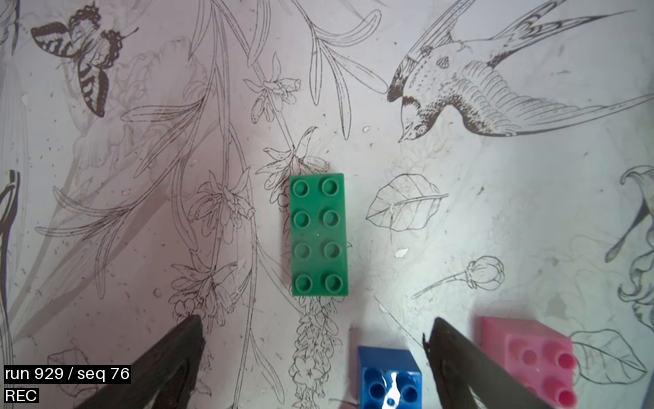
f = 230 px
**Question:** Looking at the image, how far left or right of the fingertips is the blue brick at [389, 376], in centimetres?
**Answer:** Measured left/right from the fingertips, the blue brick at [389, 376] sits 3.8 centimetres right.

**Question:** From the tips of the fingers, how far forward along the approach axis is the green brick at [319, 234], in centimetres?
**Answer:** Along the gripper's pointing direction, the green brick at [319, 234] lies ahead of the fingertips by 4.3 centimetres.

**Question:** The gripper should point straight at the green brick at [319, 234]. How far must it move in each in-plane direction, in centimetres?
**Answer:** The in-plane displacement between the gripper axis and the green brick at [319, 234] amounts to 0.1 centimetres right and 1.5 centimetres up.

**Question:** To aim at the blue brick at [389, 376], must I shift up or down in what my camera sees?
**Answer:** Aiming the end effector at the blue brick at [389, 376] requires, in the camera image, a move down.

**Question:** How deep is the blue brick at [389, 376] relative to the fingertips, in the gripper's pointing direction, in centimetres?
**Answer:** Ignoring sideways offset, the blue brick at [389, 376] is ahead of the fingertips along the gripper's pointing direction by 0.6 centimetres.

